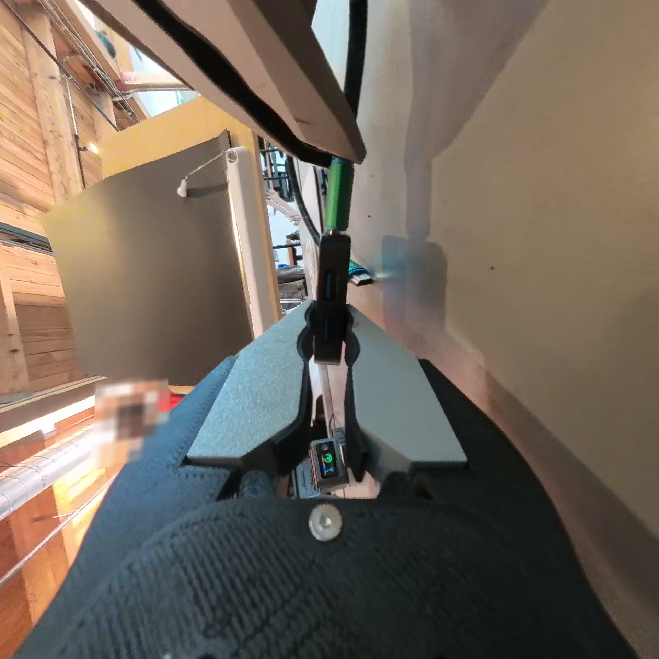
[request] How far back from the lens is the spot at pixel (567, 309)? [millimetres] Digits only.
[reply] 62
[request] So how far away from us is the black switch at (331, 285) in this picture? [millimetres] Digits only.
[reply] 116
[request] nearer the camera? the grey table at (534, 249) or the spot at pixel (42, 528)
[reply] grey table at (534, 249)
